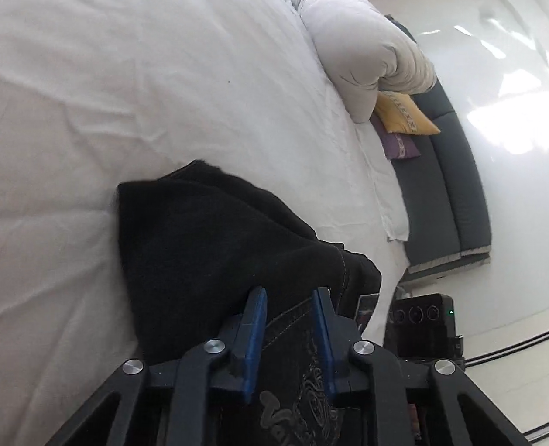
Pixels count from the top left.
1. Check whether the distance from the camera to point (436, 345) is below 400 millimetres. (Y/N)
Y
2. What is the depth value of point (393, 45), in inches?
32.0 inches.
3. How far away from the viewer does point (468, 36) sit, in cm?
I'd estimate 145.7 centimetres.
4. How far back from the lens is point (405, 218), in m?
Close to 1.462 metres.
